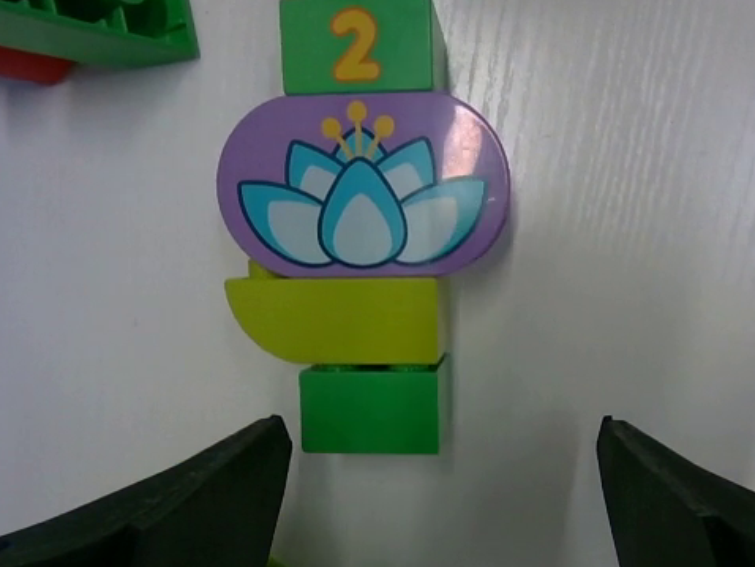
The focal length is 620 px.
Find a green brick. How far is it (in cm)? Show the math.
Position in the image: (359, 409)
Edge pixels: (375, 368), (375, 452)
Span in the image = 452 - 368 = 84 px
Physical span: about 1.9 cm
Distance from the camera = focal length * physical span / span in the image = 620 * 1.9 / 84 = 14.0 cm
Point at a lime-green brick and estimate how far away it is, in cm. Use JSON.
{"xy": [408, 51], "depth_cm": 12.6}
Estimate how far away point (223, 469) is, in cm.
11.4
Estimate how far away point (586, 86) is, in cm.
15.3
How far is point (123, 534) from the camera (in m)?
0.08
